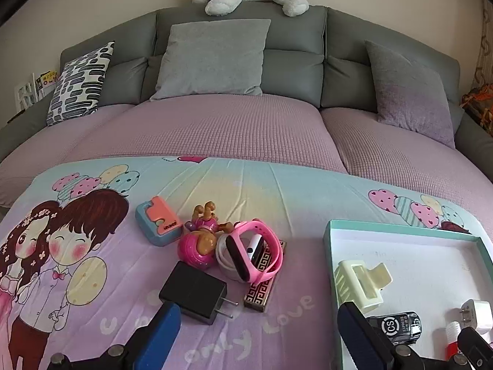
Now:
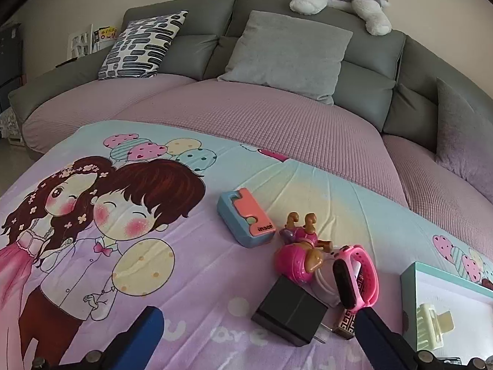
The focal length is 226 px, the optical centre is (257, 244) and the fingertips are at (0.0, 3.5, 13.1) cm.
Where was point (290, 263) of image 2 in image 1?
[184, 250]
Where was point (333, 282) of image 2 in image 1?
[230, 259]
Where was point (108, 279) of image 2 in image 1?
[63, 297]
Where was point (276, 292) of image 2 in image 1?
[173, 278]
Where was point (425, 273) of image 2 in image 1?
[348, 230]
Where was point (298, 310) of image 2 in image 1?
[194, 290]
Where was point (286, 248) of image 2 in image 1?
[181, 238]
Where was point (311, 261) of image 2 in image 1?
[201, 244]
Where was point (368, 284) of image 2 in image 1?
[272, 254]
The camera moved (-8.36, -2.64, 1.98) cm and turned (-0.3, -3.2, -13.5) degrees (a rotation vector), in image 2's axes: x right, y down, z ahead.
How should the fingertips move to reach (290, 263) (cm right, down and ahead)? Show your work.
Same point in image 1: (184, 250)
Lens distortion: small
Without the rotation = (184, 250) rotated by (0.3, 3.2, 13.5) degrees = (198, 233)
Disparity in x = 198 − 290 = -92 px
Pixels from centre = 198 − 257 = -59 px
Depth = (focal length × move right − pixels from centre × move ahead) / disparity = (226 × (-8.36) − (-59) × 1.98) / (-92) = (-1889.36 − (-116.82)) / (-92) = -1772.54 / (-92) = 19.3 cm
Right of the camera = (x − centre x) × depth / focal length = (290 − 257) × 19.3 / 226 = 2.8 cm
Down from the camera = (y − centre y) × depth / focal length = (263 − 244) × 19.3 / 226 = 1.6 cm
Offset = (right, down, depth) − fingertips = (2.8, 1.6, 19.3) − (0.0, 3.5, 13.1) = (2.8, -1.9, 6.2) cm
Between the fingers? no
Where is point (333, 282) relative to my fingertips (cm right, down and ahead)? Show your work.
Same point in image 1: (230, 259)
Lens distortion: small
Without the rotation = (230, 259) rotated by (0.3, 3.2, 13.5) degrees = (240, 253)
Disparity in x = 240 − 333 = -93 px
Pixels from centre = 240 − 257 = -17 px
Depth = (focal length × move right − pixels from centre × move ahead) / disparity = (226 × (-8.36) − (-17) × 1.98) / (-93) = (-1889.36 − (-33.66)) / (-93) = -1855.7 / (-93) = 20.0 cm
Right of the camera ≈ 7.1 cm
Down from the camera ≈ 3.6 cm
Offset = (right, down, depth) − fingertips = (7.1, 3.6, 20.0) − (0.0, 3.5, 13.1) = (7.1, 0.1, 6.9) cm
Between the fingers? no
